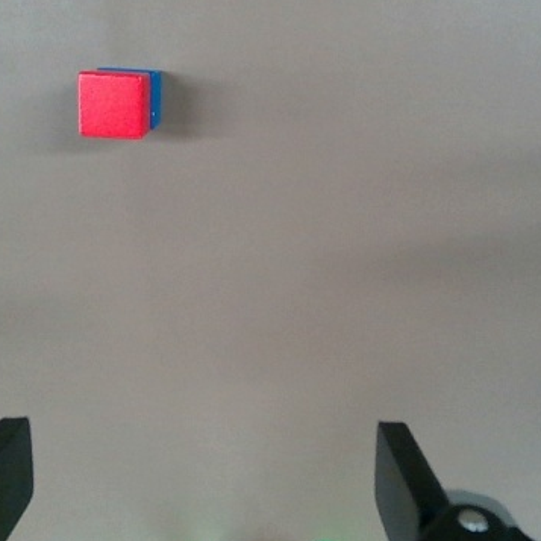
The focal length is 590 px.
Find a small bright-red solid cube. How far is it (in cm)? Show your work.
Location: (112, 99)
Endpoints: (79, 104), (149, 104)
Apparent size = 149 - 79 = 70 px
Real size ≈ 4.9 cm
Distance = focal length * real size / apparent size = 590 * 4.9 / 70 = 41.3 cm
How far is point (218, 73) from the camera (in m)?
0.538
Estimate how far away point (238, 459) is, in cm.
65.3
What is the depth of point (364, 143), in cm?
55.6
